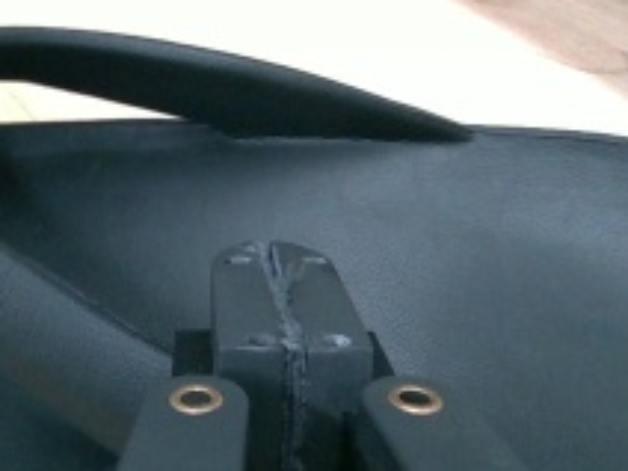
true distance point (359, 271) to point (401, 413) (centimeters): 8.4
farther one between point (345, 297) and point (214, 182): point (214, 182)
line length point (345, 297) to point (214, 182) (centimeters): 8.9
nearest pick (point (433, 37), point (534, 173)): point (534, 173)
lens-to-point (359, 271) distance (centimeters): 15.4
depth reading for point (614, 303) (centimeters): 14.8
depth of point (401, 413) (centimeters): 7.0
